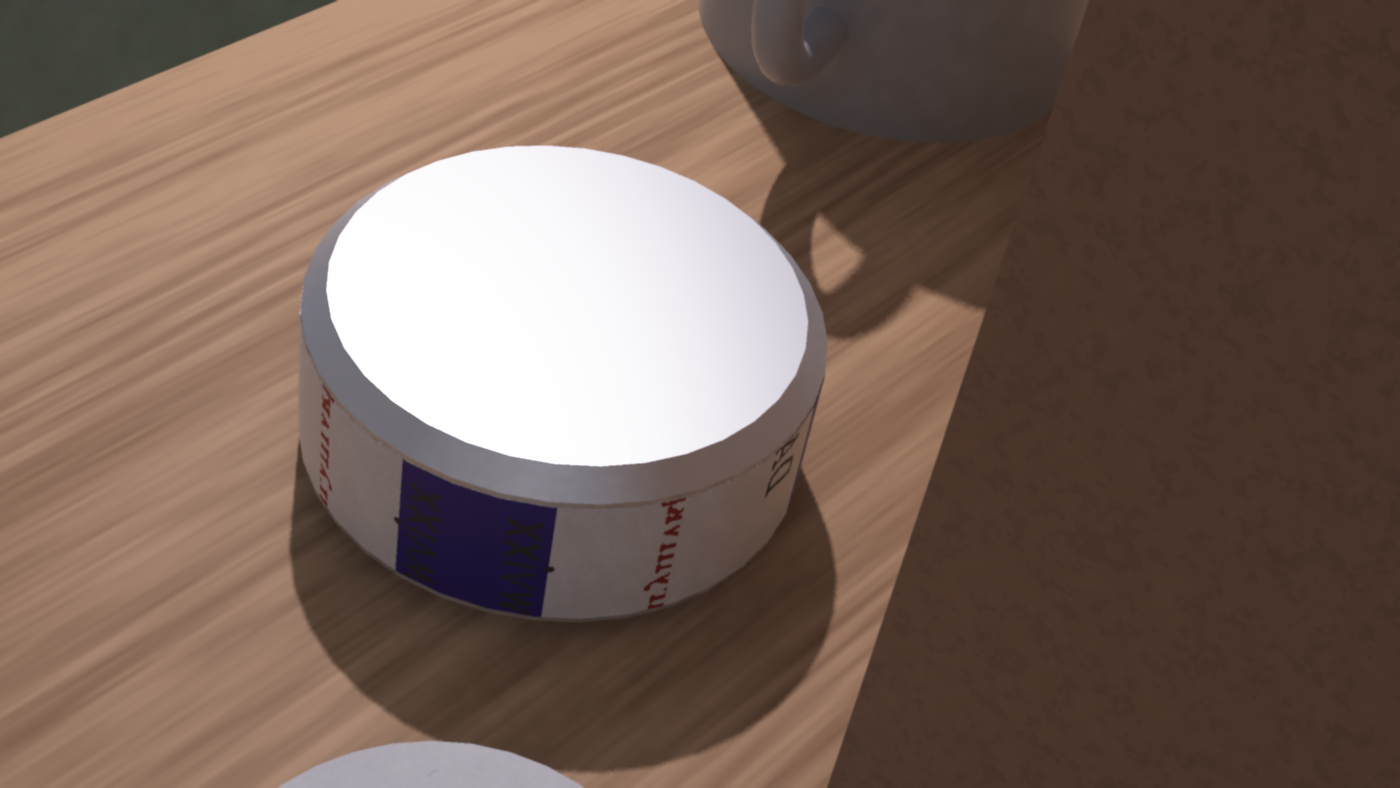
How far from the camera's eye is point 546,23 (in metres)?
0.432

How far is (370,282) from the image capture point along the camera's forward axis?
12.17 inches

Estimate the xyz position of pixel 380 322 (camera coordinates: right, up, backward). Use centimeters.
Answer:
(-4.9, 1.1, -30.3)

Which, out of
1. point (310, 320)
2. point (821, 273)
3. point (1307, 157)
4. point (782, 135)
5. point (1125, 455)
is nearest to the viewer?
point (1307, 157)

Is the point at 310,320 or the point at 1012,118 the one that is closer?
the point at 310,320

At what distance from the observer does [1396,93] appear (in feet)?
0.543

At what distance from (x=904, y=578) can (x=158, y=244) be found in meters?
0.184

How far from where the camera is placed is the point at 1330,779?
0.679ft

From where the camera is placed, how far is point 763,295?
0.321 meters

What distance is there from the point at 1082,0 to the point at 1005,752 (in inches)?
8.73

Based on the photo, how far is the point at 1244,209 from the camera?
0.180 m

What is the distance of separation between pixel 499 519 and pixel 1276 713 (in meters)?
0.123

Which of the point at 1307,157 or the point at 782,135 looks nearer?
the point at 1307,157

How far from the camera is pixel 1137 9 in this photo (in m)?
0.177

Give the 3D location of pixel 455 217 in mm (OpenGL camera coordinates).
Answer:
(-40, 29, -324)

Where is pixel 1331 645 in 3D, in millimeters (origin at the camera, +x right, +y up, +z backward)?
(64, -25, -198)

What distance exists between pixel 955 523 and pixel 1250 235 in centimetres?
5.6

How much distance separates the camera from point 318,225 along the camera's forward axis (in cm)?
37.1

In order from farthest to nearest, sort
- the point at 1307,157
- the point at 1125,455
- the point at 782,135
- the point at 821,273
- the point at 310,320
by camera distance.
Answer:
the point at 782,135 > the point at 821,273 > the point at 310,320 > the point at 1125,455 > the point at 1307,157

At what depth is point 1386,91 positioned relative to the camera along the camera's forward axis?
166 mm

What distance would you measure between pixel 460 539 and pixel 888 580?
0.075 metres

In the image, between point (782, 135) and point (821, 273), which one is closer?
point (821, 273)

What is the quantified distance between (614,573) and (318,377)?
54 millimetres
